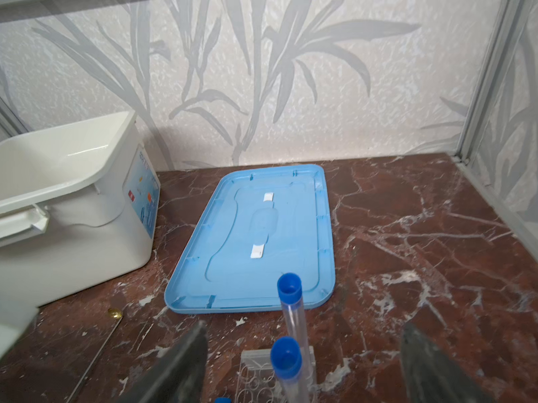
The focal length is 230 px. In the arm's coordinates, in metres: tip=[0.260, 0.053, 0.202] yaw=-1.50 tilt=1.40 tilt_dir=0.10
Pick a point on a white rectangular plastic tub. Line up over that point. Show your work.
White rectangular plastic tub: pixel (72, 182)
Spot straight below the gripper: (307, 363)
Error right in the image ~ -0.271 m
Error up in the image ~ 0.187 m
Image right, in the arm's axes = (cos(yaw), sin(yaw)) = (cos(-1.50), sin(-1.50)) = (0.071, -0.997)
Image up, in the arm's axes = (-sin(yaw), cos(yaw)) = (0.997, 0.071)
Move = error right * image right + error up * image up = -0.271 * (0.071, -0.997) + 0.187 * (0.997, 0.071) = (0.167, 0.283) m
New position = tip + move = (0.260, 0.053) + (0.167, 0.283) = (0.427, 0.336) m
Distance to move = sqrt(0.167**2 + 0.283**2) = 0.329 m
Already lined up (within 0.02 m)? 0.329 >= 0.02, so no
